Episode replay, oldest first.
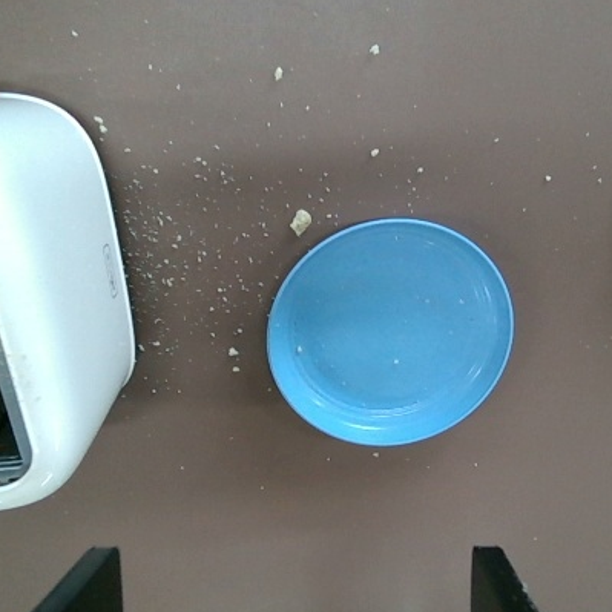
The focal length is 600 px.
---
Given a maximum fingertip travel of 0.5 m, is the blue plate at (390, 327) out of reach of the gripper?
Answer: No.
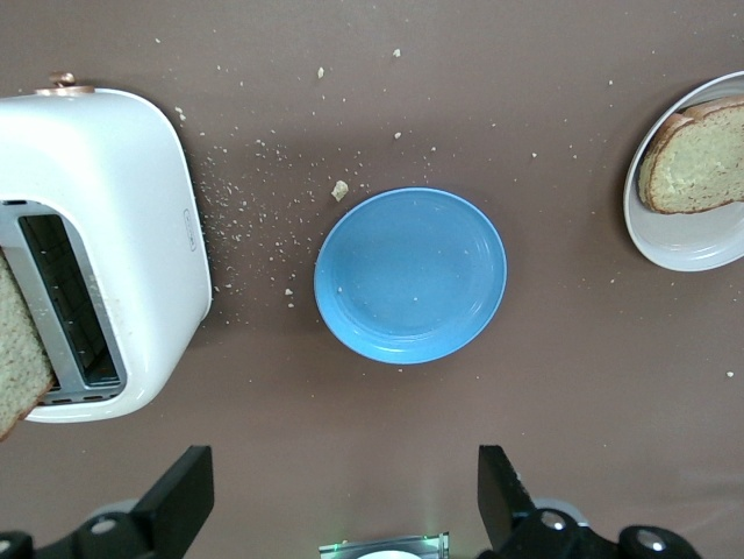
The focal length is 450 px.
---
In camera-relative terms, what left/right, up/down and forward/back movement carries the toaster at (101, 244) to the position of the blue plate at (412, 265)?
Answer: 0.208 m right, 0.005 m down, 0.195 m forward.
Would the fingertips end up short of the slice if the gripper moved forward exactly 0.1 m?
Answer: Yes.
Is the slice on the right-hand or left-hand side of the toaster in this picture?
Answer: Right.
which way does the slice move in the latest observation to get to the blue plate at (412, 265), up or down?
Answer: Down.
